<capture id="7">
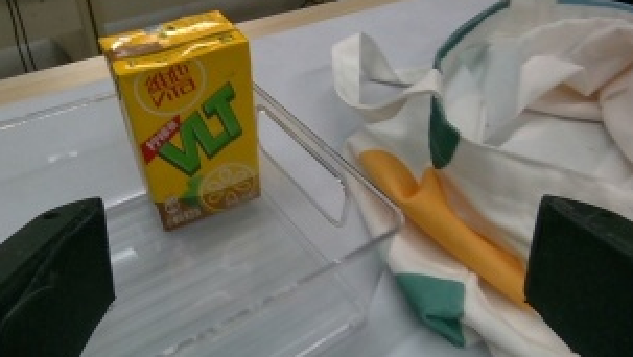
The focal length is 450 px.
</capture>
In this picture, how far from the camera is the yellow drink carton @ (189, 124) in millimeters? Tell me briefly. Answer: Around 225 mm.
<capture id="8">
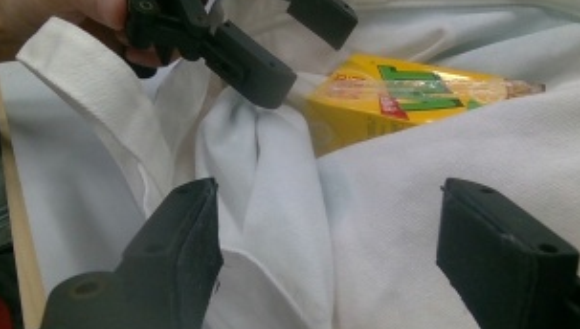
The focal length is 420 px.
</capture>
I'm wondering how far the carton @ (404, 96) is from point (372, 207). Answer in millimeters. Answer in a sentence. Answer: My estimate is 78 mm.
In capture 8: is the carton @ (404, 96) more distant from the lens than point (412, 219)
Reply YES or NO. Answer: YES
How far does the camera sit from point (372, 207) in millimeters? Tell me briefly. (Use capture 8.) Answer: Depth: 158 mm.
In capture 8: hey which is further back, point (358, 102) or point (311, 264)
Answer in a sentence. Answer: Point (358, 102) sits farther back.
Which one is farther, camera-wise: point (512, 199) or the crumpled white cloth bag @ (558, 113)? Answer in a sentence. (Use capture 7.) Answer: The crumpled white cloth bag @ (558, 113) is the farther one.
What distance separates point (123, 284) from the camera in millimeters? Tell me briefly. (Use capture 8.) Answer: Looks like 69 mm.
